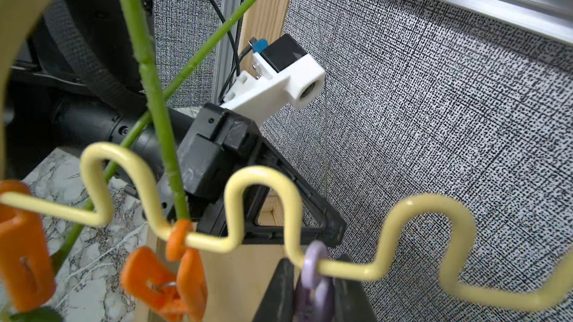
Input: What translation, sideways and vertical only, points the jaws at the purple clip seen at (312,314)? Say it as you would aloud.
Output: left by one millimetre and down by zero millimetres
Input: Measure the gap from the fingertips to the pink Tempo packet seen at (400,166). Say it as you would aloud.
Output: not visible
